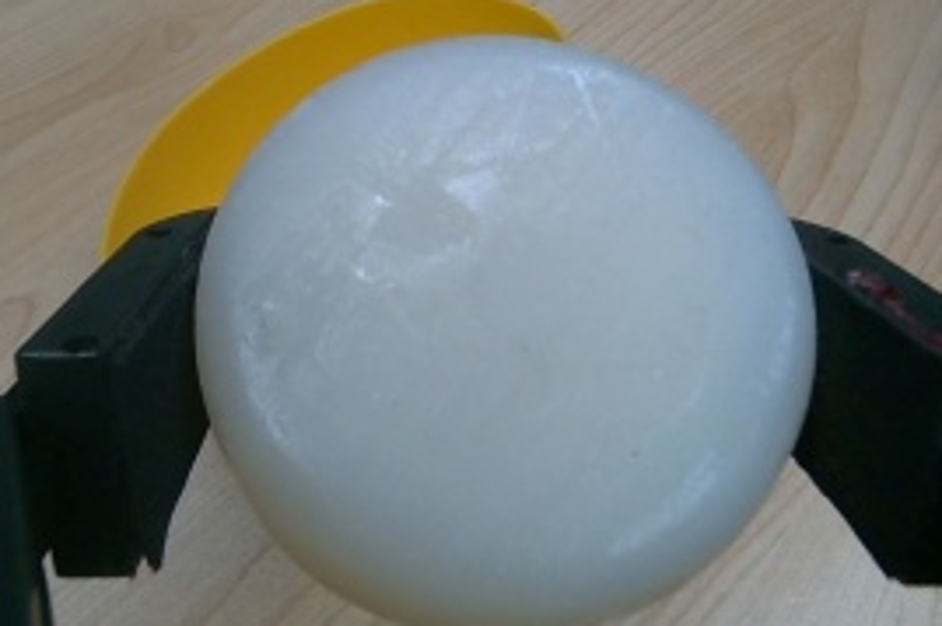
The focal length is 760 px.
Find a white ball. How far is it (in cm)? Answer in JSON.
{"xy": [506, 292], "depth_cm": 7.2}
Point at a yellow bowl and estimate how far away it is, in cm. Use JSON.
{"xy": [201, 145], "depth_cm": 18.0}
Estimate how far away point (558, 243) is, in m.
0.073
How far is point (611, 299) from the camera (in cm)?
7.2
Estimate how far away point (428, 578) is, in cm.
6.6
